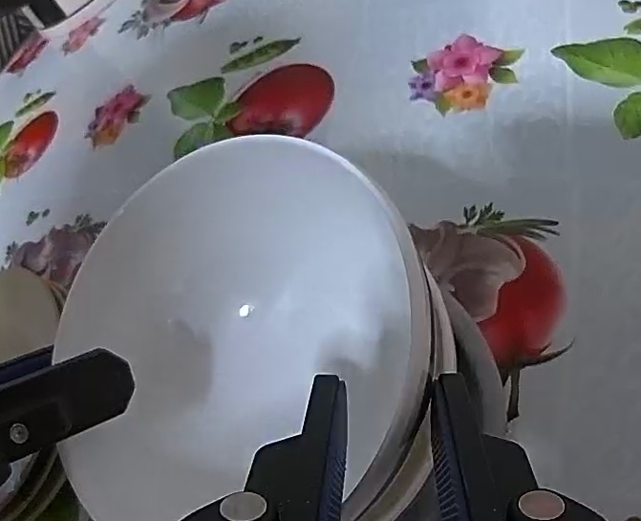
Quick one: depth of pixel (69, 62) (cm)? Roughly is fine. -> Pixel (69, 62) sits 48 cm from the camera.
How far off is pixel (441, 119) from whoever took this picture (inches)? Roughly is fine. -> In camera coordinates, pixel (441, 119) has a depth of 11 in.
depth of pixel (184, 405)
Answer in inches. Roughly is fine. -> Pixel (184, 405) is at a depth of 7 in.
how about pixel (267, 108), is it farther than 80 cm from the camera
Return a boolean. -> False
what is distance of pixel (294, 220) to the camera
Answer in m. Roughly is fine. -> Pixel (294, 220) has a depth from the camera of 0.16 m.
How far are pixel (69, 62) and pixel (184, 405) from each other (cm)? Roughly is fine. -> The Euclidean distance from pixel (69, 62) to pixel (184, 405) measures 42 cm.
